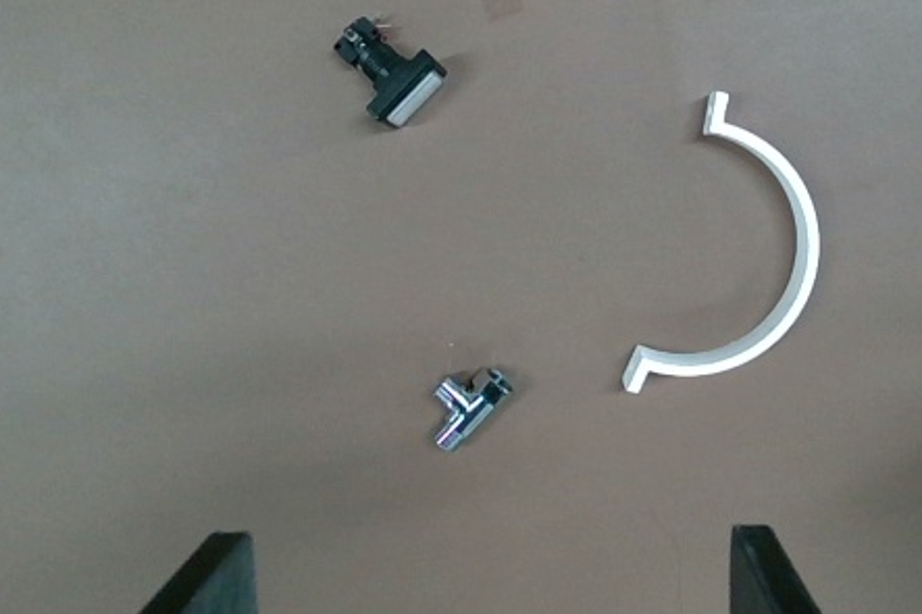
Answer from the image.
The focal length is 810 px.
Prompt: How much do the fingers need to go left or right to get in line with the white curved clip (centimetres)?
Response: right: 8.6 cm

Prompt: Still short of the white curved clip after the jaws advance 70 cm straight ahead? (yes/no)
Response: no

